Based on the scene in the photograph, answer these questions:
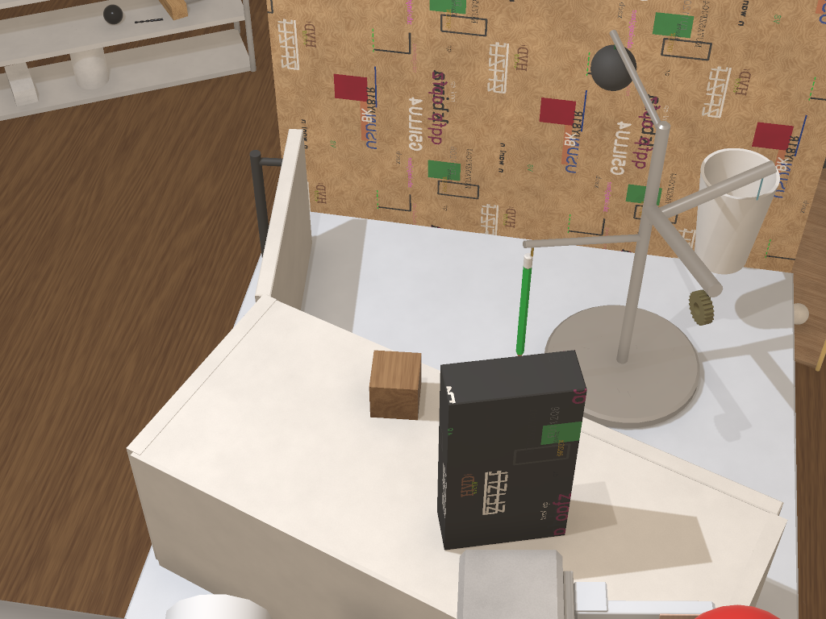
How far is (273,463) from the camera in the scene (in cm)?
101.5

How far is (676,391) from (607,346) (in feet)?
0.271

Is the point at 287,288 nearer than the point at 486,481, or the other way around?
the point at 486,481

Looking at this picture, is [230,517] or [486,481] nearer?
[486,481]

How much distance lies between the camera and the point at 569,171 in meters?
1.413

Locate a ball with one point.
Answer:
(611, 68)

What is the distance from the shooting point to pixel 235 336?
110.3cm

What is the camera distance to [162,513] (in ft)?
3.482

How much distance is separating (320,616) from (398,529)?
0.393 ft

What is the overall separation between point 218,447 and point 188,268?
62.38 inches

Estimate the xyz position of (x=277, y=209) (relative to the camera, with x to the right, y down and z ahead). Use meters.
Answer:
(-0.124, -0.093, 1.211)

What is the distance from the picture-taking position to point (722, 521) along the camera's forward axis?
3.211 ft

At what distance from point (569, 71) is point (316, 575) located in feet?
1.949

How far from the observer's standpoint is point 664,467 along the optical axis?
1.012 metres

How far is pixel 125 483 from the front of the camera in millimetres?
2224

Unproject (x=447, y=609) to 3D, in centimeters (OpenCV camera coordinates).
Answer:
(2.4, 21.2, 92.8)

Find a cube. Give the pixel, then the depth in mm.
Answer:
(395, 384), 1019 mm

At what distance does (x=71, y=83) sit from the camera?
2.952 metres

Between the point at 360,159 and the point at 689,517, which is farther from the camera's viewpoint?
the point at 360,159
